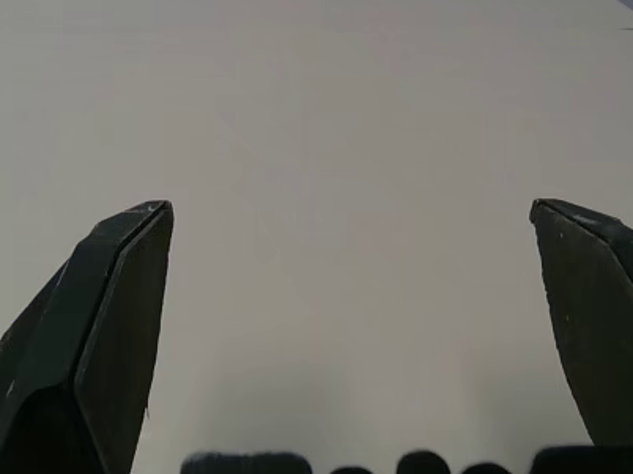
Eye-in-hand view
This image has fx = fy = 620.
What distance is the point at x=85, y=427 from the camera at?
about 3.1 inches
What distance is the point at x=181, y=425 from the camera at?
about 7.0 inches
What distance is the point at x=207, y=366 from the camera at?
about 7.6 inches
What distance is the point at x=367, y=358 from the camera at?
about 7.8 inches
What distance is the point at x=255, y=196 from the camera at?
about 10.1 inches
